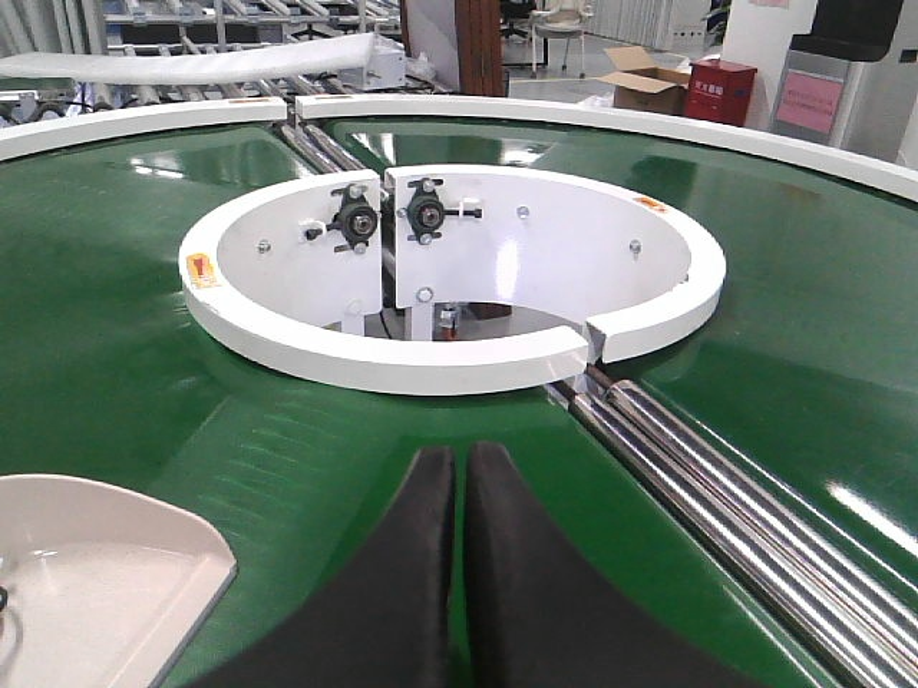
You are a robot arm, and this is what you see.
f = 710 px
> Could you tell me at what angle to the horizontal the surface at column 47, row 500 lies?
Approximately 81 degrees.
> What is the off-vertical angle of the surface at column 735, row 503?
Approximately 89 degrees.
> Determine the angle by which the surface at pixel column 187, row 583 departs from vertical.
Approximately 87 degrees.
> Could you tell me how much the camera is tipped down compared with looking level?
Approximately 31 degrees.
